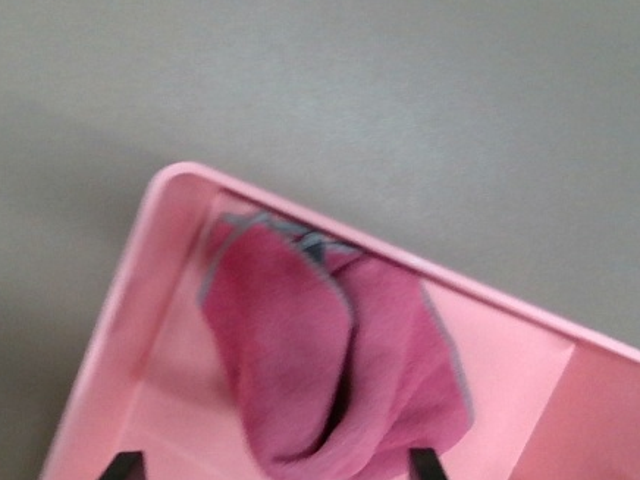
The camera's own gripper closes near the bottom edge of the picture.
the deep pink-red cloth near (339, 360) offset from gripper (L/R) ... right: 2.2 centimetres
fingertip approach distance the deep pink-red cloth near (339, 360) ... 9.6 centimetres
